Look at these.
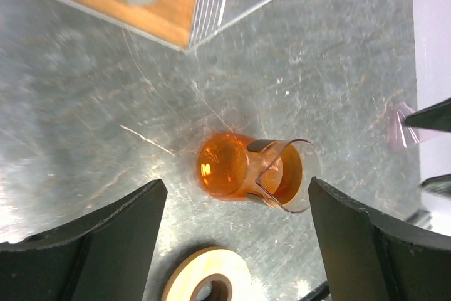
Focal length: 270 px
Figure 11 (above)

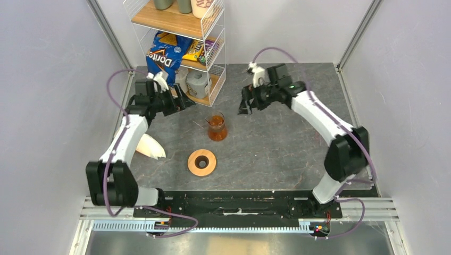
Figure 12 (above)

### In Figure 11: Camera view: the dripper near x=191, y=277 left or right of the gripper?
Hmm, left.

